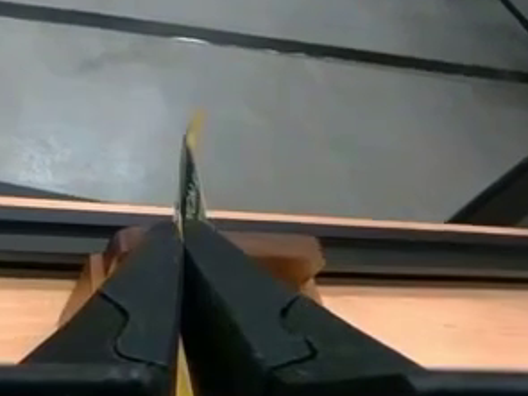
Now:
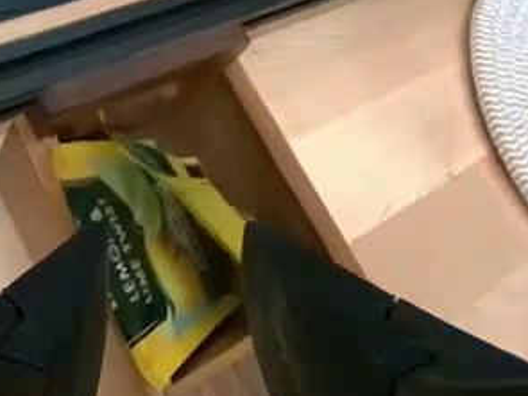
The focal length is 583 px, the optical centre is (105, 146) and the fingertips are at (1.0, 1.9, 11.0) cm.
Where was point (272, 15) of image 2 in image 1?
[370, 277]
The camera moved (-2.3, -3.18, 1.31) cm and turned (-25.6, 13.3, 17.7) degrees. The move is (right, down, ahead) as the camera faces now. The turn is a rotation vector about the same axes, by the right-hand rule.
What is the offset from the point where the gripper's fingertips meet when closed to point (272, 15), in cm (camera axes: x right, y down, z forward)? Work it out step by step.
In image 1: (370, 277)
Lens distortion: small
With the camera's turn undone = (370, 277) rotated by (25.6, -13.3, -17.7) degrees = (211, -48)
Disparity in y = -48 - 15 = -63 px
Pixels from centre = -48 - 146 = -194 px
Depth = (focal length * move down - pixels from centre * move ahead) / disparity = (583 * (-3.18) - (-194) * 1.31) / (-63) = (-1853.94 - (-254.14)) / (-63) = -1599.8 / (-63) = 25.4 cm
Right of the camera = (x - centre x) * depth / focal length = (272 - 105) * 25.4 / 583 = 7.3 cm
Down from the camera = (y - centre y) * depth / focal length = (15 - 146) * 25.4 / 583 = -5.7 cm
Offset = (right, down, depth) - fingertips = (7.3, -5.7, 25.4) - (1.0, 1.9, 11.0) = (6.3, -7.6, 14.4) cm
Between the fingers? no
